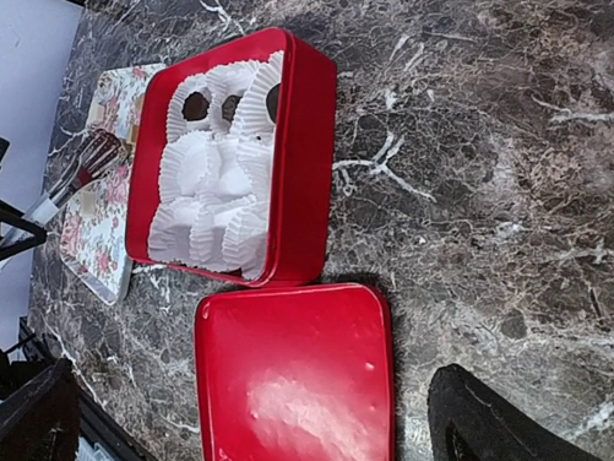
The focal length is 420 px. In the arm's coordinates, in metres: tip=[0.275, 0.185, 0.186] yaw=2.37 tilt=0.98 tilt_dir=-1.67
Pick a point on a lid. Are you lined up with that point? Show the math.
Lid: at (294, 364)
Spot straight below the gripper: (458, 326)
Error right in the picture: about -0.123 m
Error up in the picture: about -0.028 m
Picture right, in the arm's axes = (cos(yaw), sin(yaw)) = (cos(2.37), sin(2.37)) = (-0.717, 0.697)
Picture up, in the arm's axes = (-sin(yaw), cos(yaw)) = (-0.697, -0.717)
Move = error right * picture right + error up * picture up = -0.123 * (-0.717, 0.697) + (-0.028) * (-0.697, -0.717) = (0.108, -0.066) m
Goal = tip + move = (0.275, 0.185) + (0.108, -0.066) = (0.383, 0.119) m
Distance to move = sqrt(0.108^2 + (-0.066)^2) = 0.127 m
Lined up (within 0.02 m)? 0.127 >= 0.02, so no
